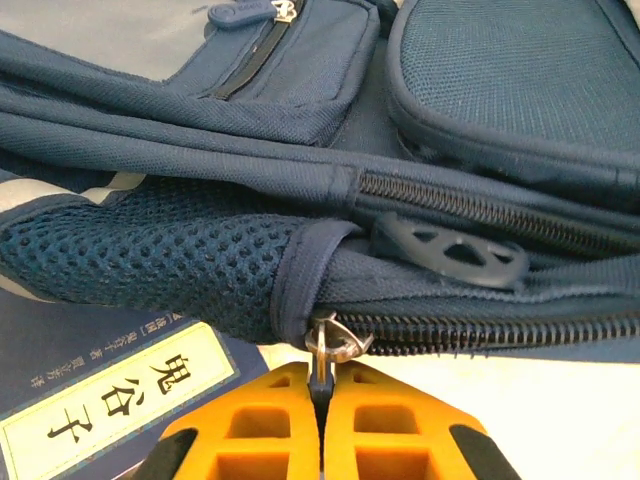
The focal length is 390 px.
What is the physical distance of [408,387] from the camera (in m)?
0.08

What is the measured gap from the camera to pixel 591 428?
255mm

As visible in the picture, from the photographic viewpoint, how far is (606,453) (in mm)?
252

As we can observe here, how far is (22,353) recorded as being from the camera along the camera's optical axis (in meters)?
0.17

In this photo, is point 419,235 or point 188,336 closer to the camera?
point 419,235

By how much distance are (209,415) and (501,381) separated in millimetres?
233

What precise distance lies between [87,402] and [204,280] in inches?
4.80

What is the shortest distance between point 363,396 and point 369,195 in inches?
2.18

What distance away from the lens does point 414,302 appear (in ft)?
0.28

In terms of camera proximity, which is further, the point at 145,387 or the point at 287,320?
the point at 145,387

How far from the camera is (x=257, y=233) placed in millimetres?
92

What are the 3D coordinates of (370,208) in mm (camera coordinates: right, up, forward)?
(15, 8, 109)

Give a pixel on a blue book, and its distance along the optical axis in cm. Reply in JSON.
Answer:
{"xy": [111, 405], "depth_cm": 16.8}

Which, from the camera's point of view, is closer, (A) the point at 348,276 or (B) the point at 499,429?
(A) the point at 348,276

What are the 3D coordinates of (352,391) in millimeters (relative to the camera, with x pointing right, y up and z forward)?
(7, -30, 75)

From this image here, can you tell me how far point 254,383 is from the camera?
0.263ft

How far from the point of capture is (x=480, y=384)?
0.24 m

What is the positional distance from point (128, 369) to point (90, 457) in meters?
0.04
